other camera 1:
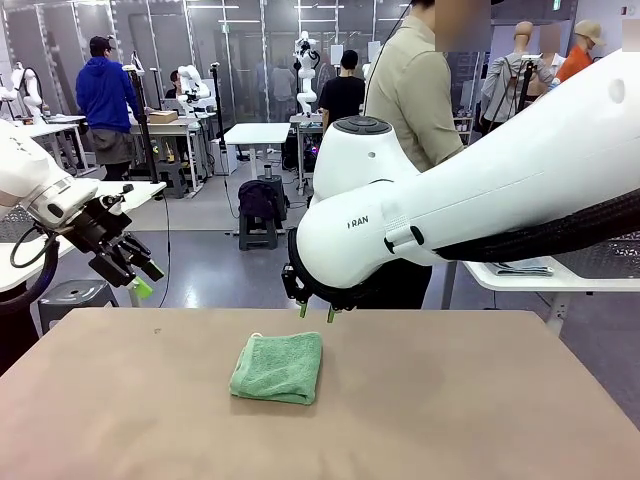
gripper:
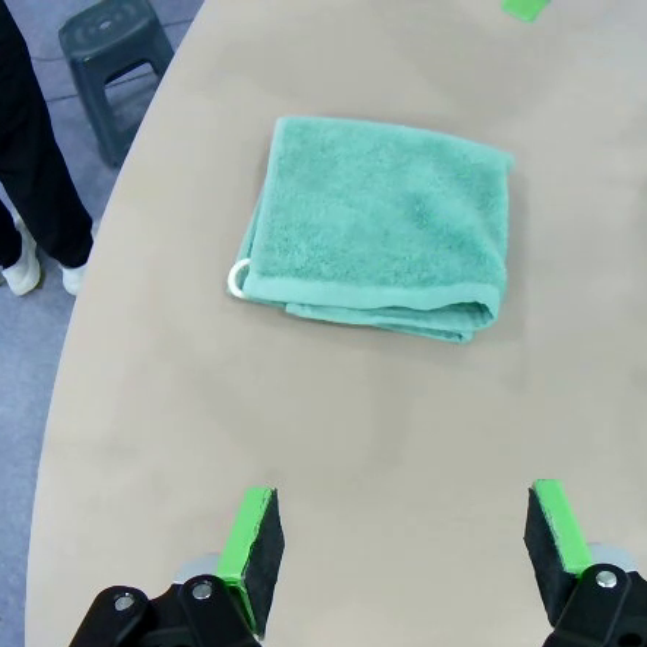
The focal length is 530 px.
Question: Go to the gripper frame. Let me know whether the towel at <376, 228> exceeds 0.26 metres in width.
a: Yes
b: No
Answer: b

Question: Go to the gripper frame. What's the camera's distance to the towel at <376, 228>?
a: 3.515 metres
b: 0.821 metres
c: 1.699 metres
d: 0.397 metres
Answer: d

